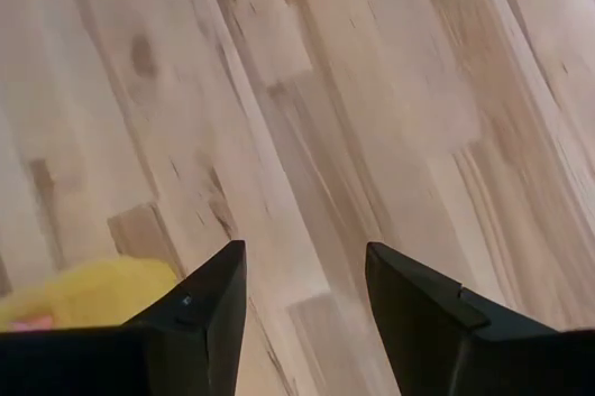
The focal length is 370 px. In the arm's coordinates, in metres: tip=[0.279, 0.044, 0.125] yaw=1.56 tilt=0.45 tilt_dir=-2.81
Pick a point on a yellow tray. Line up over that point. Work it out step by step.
Yellow tray: at (63, 295)
Going straight down, the gripper lands at: (332, 234)
Offset right in the picture ≈ -0.193 m
Offset up in the picture ≈ -0.045 m
Picture right, in the arm's axes = (cos(yaw), sin(yaw)) = (cos(1.56), sin(1.56)) = (0.011, 1.000)
Picture up, in the arm's axes = (-sin(yaw), cos(yaw)) = (-1.000, 0.011)
Move = offset right · picture right + offset up · picture up = -0.193 · (0.011, 1.000) + (-0.045) · (-1.000, 0.011) = (0.043, -0.193) m
Target = tip + move = (0.279, 0.044) + (0.043, -0.193) = (0.322, -0.149) m
Length of the move = √(0.043² + (-0.193)²) = 0.198 m
Lined up already (within 0.02 m)? 0.198 ≥ 0.02, so no
